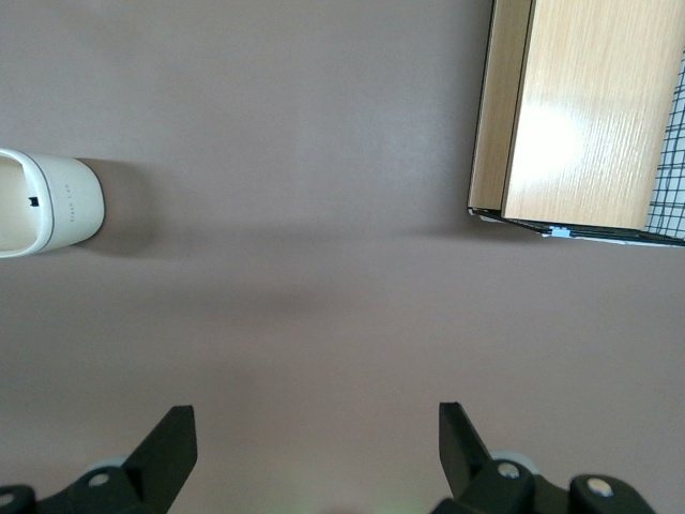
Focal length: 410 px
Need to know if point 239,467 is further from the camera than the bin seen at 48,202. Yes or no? yes
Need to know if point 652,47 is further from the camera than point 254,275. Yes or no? no
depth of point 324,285 ~62.7 cm
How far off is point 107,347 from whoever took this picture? ~65.6 cm
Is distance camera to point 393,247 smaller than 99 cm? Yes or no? yes
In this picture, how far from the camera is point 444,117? ~57.2 cm
